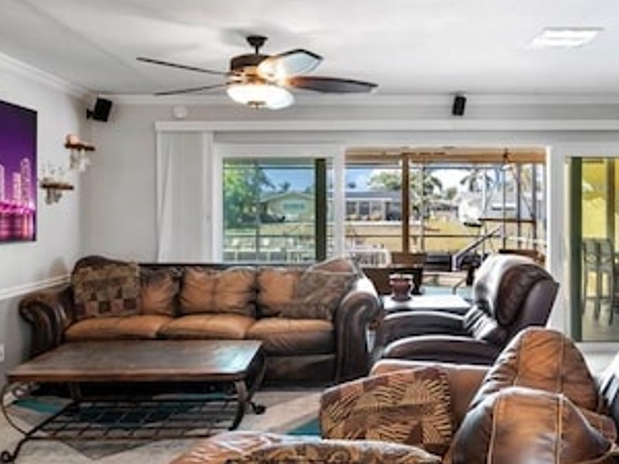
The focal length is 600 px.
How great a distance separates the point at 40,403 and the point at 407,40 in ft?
11.4

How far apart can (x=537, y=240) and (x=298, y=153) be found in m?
3.46

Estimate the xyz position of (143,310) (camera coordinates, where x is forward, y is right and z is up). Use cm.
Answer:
(497, -130, -61)

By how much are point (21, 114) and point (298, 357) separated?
8.73 ft

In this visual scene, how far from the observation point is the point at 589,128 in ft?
17.9

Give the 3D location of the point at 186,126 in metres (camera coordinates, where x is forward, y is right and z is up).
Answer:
(5.63, -1.12, 0.99)

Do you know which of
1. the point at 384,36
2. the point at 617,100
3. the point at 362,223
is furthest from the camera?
the point at 362,223

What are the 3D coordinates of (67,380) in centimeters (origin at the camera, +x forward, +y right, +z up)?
(327, -124, -75)

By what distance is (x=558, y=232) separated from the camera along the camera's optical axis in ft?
18.4

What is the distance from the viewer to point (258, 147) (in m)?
5.77

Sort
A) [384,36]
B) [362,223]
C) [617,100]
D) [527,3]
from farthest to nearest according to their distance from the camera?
[362,223]
[617,100]
[384,36]
[527,3]

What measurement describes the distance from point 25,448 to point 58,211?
7.33ft

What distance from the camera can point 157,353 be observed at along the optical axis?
3693 mm

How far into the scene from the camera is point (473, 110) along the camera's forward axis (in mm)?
5506

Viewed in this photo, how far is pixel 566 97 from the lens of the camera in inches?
214

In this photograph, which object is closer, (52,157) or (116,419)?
(116,419)

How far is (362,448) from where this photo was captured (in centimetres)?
147

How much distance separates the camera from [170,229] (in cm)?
574

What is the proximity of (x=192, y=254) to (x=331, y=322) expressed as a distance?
176cm

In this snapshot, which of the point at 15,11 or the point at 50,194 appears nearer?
the point at 15,11

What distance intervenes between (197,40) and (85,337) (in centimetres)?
225

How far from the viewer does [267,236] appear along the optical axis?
592 centimetres

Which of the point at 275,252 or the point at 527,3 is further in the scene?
the point at 275,252
